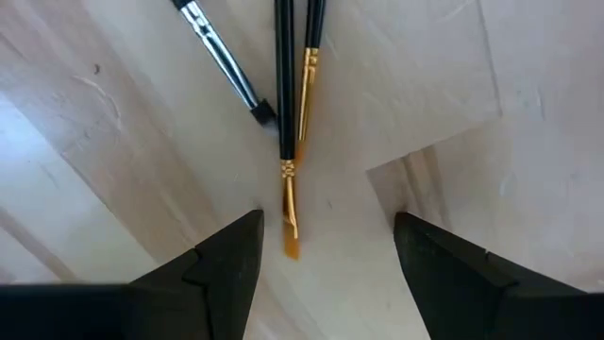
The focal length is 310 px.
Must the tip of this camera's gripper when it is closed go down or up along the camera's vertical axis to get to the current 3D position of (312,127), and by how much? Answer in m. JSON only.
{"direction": "up", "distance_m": 0.031}

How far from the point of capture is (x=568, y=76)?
83 millimetres

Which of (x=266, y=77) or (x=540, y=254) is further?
(x=540, y=254)

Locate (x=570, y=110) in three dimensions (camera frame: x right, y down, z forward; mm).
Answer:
(77, -18, 87)

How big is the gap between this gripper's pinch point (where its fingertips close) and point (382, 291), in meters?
0.038

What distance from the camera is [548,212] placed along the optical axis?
103 millimetres

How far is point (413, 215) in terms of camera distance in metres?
0.100

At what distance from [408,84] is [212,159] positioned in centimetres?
6.3

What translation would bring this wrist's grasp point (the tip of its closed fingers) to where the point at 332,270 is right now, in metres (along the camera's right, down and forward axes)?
(0.001, 0.019, 0.008)

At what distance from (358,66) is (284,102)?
0.023 metres

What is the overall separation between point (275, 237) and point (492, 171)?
7.5 cm

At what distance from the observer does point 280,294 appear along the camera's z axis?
12.4 centimetres

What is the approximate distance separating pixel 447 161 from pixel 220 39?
0.076m

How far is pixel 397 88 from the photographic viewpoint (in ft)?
0.284

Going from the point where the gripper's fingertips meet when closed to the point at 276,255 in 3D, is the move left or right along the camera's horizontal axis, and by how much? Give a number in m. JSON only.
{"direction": "left", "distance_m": 0.020}

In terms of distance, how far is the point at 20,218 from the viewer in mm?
112

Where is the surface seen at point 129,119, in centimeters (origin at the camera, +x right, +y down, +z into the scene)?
(-5.3, -1.6, 9.3)

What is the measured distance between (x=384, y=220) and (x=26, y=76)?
0.119m

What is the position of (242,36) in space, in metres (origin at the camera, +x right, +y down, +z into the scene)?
(-0.016, -0.036, 0.082)

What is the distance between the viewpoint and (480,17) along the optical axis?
0.255ft

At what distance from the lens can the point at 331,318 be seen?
5.11 inches

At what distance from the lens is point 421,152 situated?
95 mm

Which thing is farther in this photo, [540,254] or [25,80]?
[540,254]

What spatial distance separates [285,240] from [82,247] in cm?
7.8

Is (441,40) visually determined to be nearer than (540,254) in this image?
Yes
